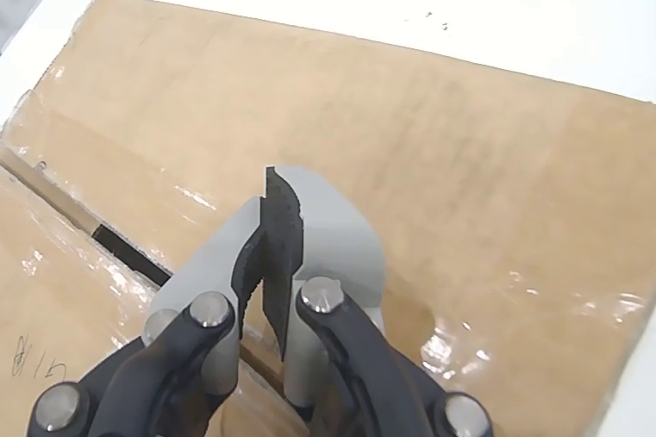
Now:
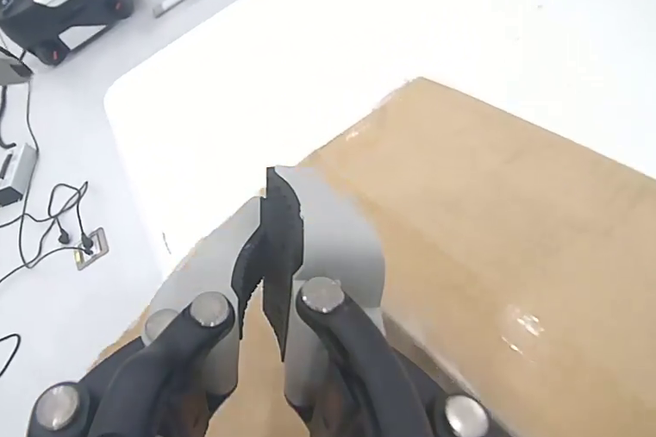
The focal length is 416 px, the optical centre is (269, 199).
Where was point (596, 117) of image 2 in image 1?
[317, 11]
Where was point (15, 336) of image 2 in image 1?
out of view
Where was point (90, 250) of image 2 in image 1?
hidden
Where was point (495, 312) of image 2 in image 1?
[113, 197]
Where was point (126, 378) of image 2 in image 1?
on the gripper
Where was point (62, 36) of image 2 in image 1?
out of view
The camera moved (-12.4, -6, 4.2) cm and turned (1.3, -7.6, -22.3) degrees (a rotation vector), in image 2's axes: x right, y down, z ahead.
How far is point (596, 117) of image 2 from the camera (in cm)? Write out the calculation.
Same point in image 1: (317, 11)
Lens distortion: too large to triangulate
Depth by eye ≈ 34.2 cm
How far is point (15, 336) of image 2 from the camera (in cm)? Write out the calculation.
Same point in image 1: out of view, so can't triangulate
Depth by eye ≈ 127.1 cm
